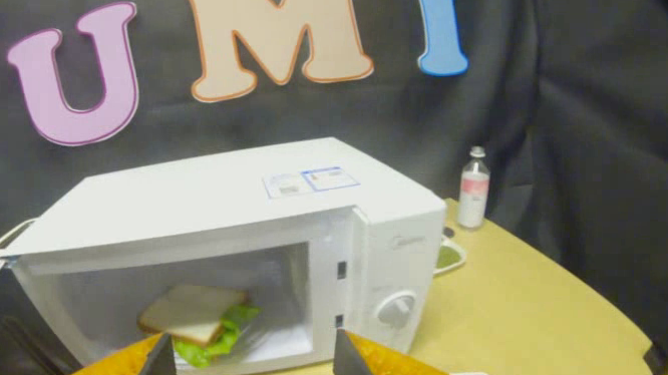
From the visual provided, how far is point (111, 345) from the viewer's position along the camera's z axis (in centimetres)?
28.9

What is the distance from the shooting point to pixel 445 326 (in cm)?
41.7

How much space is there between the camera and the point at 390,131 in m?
0.706

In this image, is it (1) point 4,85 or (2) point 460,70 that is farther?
(2) point 460,70

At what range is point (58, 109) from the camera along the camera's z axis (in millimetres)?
431

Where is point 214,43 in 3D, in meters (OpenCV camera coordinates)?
(-0.196, -0.299, 0.497)

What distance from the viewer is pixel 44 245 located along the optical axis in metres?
0.197

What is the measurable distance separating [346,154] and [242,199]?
0.602 feet

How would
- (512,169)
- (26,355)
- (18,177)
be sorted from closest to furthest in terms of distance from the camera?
(26,355) < (18,177) < (512,169)

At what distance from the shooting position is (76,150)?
0.475 metres

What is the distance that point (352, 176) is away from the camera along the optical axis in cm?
34.3

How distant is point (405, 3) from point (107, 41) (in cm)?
61.9

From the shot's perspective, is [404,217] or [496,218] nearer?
[404,217]

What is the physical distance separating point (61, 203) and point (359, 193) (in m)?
0.368

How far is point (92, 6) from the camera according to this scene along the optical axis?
377 mm

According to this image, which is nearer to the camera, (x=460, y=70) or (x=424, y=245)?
(x=424, y=245)

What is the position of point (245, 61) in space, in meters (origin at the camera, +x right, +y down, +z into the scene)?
(-0.148, -0.264, 0.533)

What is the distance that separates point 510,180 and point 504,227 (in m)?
0.175

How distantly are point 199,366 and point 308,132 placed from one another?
19.95 inches

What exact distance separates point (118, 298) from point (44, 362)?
0.189m

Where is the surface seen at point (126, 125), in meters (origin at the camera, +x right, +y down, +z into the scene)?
(-0.375, -0.139, 0.500)

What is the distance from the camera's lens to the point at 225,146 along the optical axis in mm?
586

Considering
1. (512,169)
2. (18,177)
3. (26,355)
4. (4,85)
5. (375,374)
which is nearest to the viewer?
(375,374)
